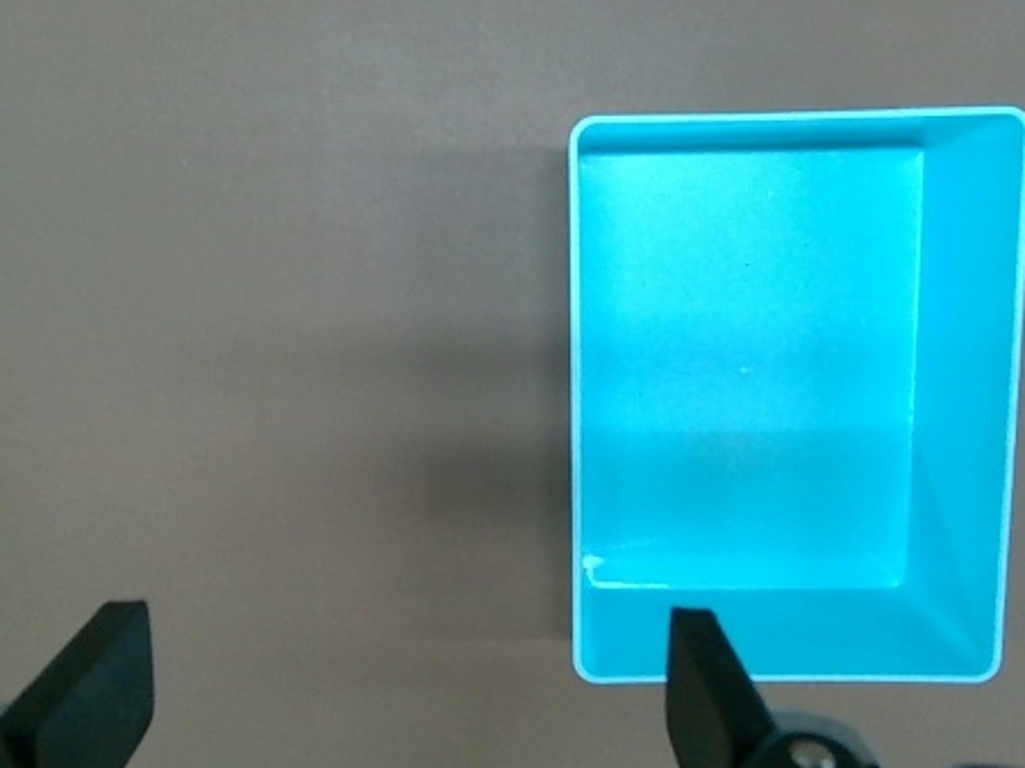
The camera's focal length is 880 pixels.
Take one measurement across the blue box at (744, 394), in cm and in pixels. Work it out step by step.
Physical span ≈ 25.3 cm
Opposite edges: (573, 394), (1017, 394)
Span in pixels = 1017 - 573 = 444 px
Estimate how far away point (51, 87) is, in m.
0.573
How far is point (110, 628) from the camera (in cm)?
13.7
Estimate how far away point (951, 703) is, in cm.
59.8
